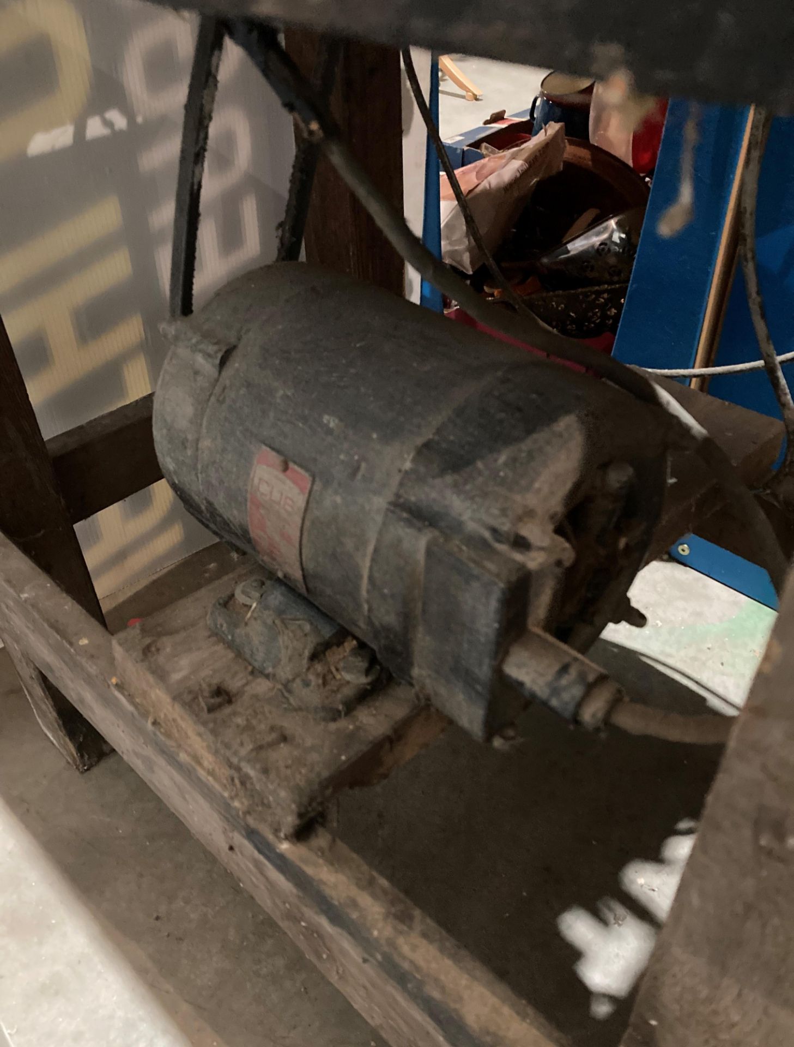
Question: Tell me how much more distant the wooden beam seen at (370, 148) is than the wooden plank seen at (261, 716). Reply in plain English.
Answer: 220 millimetres behind.

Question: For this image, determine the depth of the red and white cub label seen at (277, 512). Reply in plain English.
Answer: That's 610 millimetres.

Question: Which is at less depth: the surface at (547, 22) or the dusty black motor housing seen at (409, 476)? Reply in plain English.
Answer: The surface at (547, 22) is closer.

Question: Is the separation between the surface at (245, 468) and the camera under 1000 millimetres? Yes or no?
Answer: Yes

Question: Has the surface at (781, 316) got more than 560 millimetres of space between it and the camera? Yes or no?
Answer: Yes

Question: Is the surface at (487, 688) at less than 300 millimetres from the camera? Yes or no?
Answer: No

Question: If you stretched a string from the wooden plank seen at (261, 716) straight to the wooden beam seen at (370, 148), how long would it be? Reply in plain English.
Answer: My estimate is 436 millimetres.

